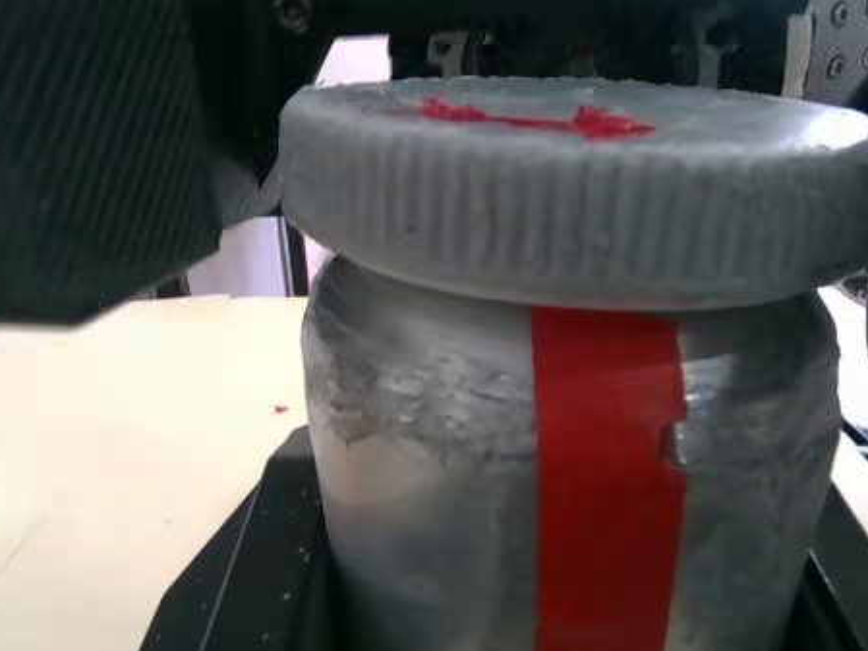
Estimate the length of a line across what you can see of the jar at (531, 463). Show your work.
Physical size ≈ 4.1 cm
Edge pixels: (316, 463), (830, 463)
Apparent size = 830 - 316 = 514 px
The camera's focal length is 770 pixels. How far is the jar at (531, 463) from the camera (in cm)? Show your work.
Distance from the camera = focal length · physical size / apparent size = 770 · 4.1 / 514 = 6.1 cm
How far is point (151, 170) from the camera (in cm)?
6.0
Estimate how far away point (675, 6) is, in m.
0.08
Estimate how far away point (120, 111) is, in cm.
5.8
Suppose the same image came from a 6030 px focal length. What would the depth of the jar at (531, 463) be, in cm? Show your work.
Distance from the camera = focal length · physical size / apparent size = 6030 · 4.1 / 514 = 48.1 cm
